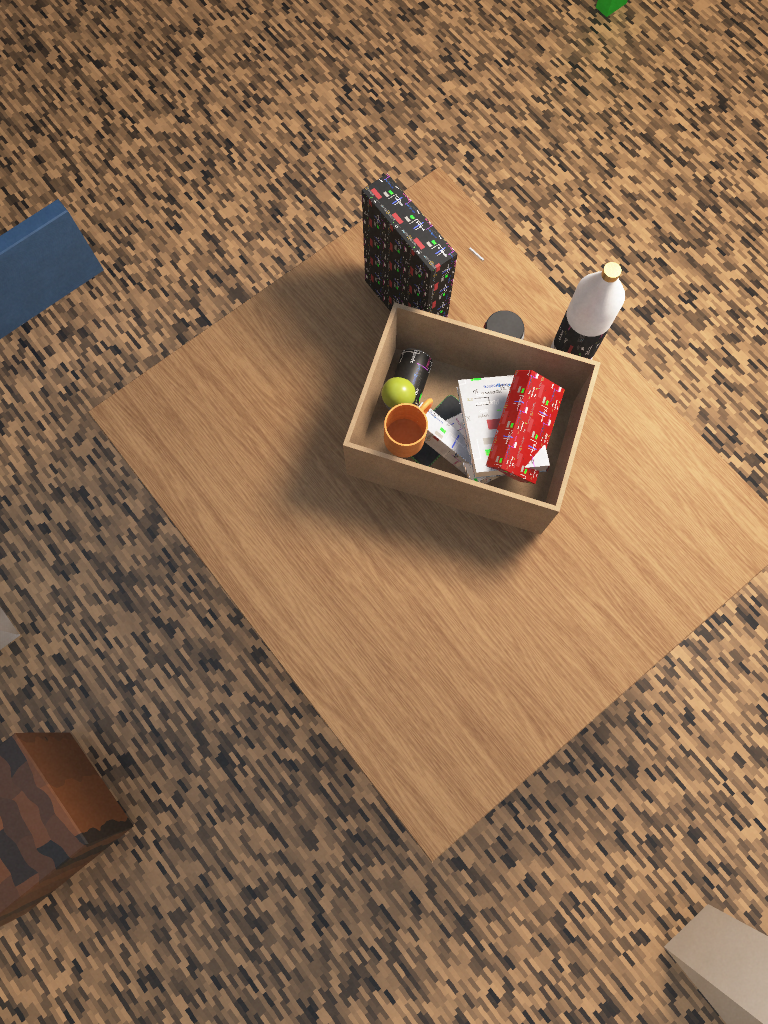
The vector from the bottle at (591, 312) to the surface at (107, 469) has a length of 1.6 meters.
Between the mug at (406, 428) and the surface at (385, 100), the one closer to the camera is the mug at (406, 428).
The distance of the mug at (406, 428) from the box at (525, 425) is about 0.2 meters.
Between the surface at (107, 469) and the bottle at (591, 312), the more distant from the lens is the surface at (107, 469).
Seen from the camera, the box at (525, 425) lies at a depth of 1.4 meters.
In this image, the depth of the surface at (444, 945) is roughly 2.1 meters.
Along the camera's viewing axis, the surface at (409, 425) is 1.5 meters out.
In camera coordinates, the surface at (459, 425) has a depth of 1.5 meters.
